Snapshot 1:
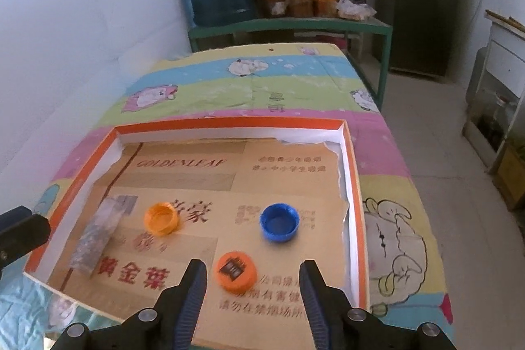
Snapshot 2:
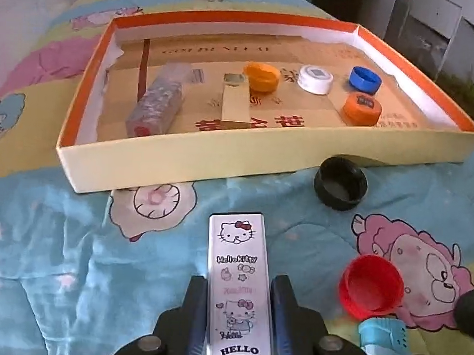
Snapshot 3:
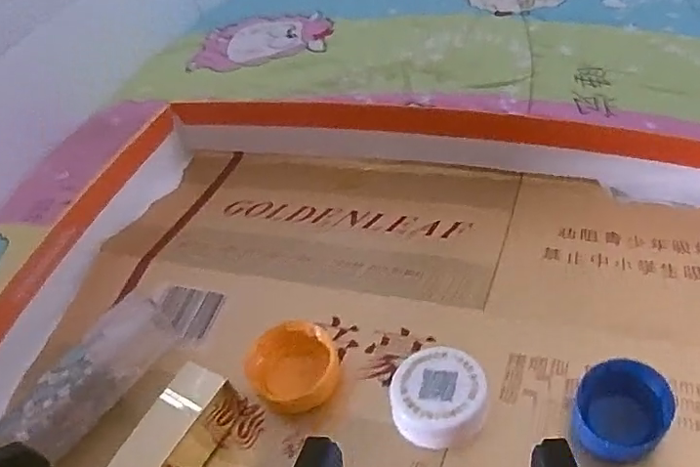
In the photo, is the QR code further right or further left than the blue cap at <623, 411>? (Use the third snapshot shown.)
left
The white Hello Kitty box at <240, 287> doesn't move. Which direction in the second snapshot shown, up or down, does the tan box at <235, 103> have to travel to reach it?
down
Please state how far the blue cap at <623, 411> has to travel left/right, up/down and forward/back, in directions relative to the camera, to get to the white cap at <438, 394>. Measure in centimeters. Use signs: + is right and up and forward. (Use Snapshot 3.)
(-5.7, 0.7, -0.2)
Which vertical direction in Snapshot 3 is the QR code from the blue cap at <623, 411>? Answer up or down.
up
